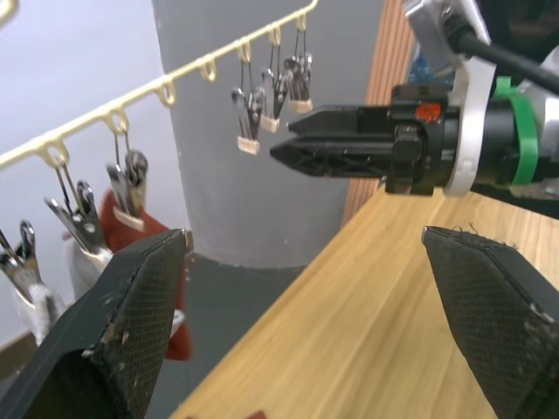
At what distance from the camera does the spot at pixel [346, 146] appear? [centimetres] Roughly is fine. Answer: Estimated at 18 cm.
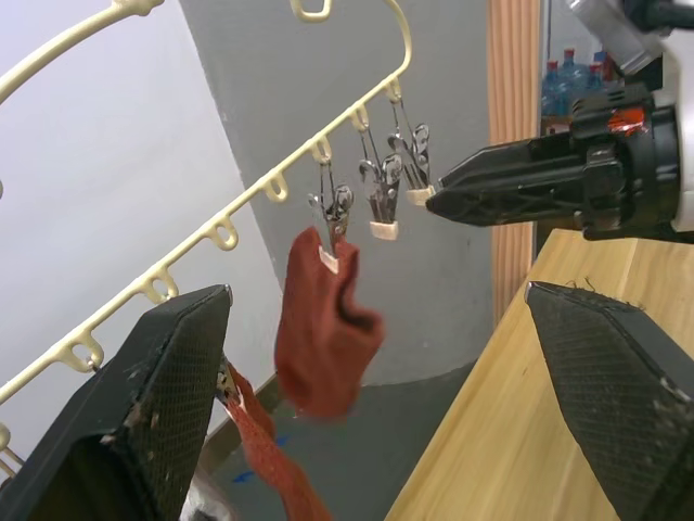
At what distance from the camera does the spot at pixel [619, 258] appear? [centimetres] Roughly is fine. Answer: Estimated at 49 cm.
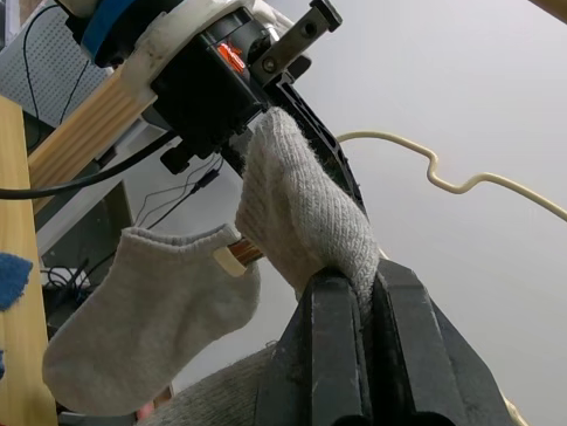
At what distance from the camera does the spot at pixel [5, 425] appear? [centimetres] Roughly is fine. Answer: Estimated at 30 cm.
